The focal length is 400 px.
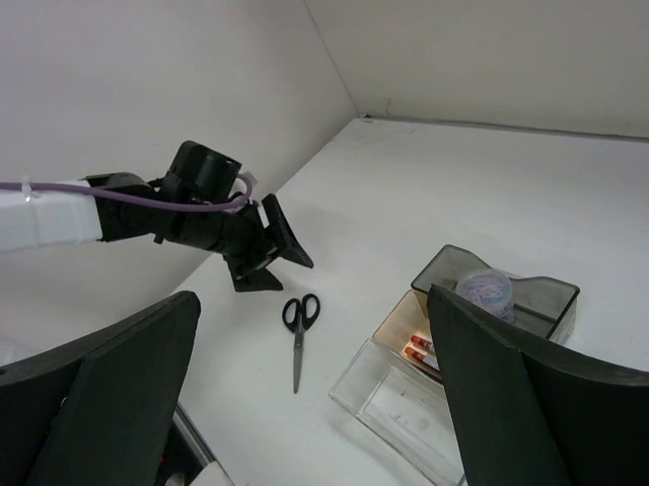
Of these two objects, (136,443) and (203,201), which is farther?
(203,201)

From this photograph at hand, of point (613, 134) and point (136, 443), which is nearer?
point (136, 443)

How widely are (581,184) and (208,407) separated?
0.617 meters

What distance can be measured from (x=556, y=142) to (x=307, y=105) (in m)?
0.540

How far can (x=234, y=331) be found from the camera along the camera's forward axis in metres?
0.654

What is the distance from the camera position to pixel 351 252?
0.665m

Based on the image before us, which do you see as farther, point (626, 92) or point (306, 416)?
point (626, 92)

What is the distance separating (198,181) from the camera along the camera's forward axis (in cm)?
44.3

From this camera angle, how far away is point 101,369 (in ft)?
0.282

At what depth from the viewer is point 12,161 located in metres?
0.626

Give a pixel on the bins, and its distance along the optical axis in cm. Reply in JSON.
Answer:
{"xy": [399, 403], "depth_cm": 45.9}

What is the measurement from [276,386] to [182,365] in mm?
444

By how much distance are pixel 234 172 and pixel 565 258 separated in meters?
0.416

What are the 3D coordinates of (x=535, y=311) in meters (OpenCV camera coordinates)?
(0.232, 0.073, 0.440)

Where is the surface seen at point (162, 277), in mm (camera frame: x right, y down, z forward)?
(-342, 67, 834)

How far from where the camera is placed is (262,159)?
2.969 ft

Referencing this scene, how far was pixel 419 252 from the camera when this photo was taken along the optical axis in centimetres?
60.2

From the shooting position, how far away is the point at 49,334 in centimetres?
72.7
